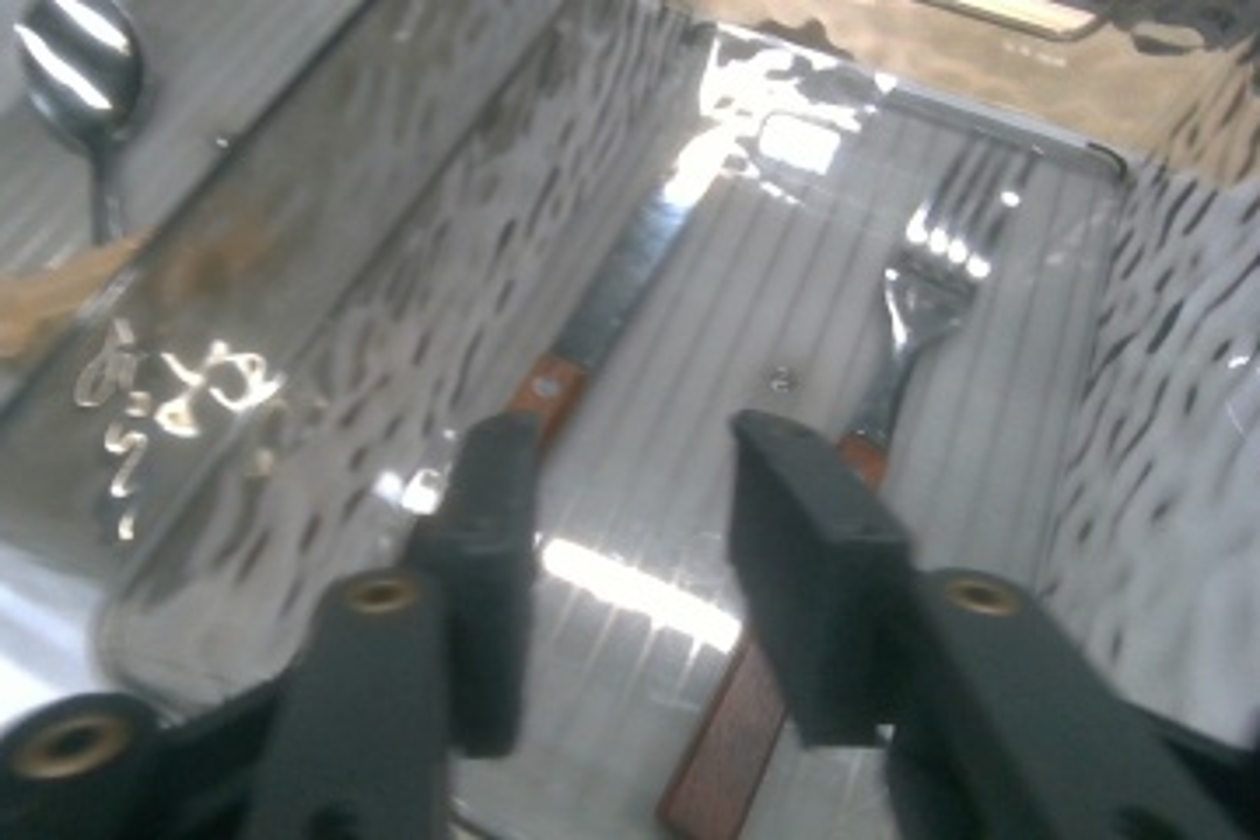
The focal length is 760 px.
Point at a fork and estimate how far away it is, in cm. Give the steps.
Position in the image: (939, 267)
Edges: (884, 284), (961, 325)
Size in the image = sqrt((961 - 884)^2 + (325 - 284)^2) = 87 px
Real size: about 2.4 cm
Depth = focal length * real size / size in the image = 760 * 2.4 / 87 = 21.0 cm
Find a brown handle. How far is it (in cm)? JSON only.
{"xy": [708, 796], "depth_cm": 16.0}
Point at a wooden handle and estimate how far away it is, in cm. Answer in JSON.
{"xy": [554, 386], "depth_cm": 20.3}
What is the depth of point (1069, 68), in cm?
22.7
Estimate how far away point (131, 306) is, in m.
0.13
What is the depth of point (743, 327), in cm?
21.5
